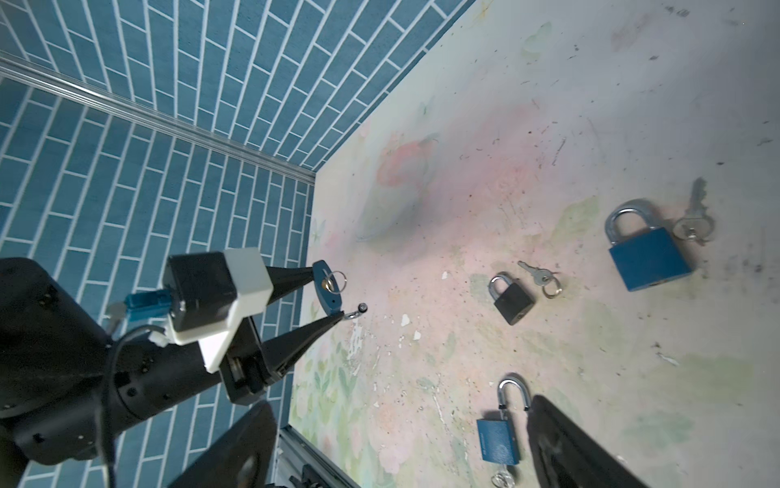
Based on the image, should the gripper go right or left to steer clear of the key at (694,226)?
left
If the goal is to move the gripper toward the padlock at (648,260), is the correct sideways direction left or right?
right
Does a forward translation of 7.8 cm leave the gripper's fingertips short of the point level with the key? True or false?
true
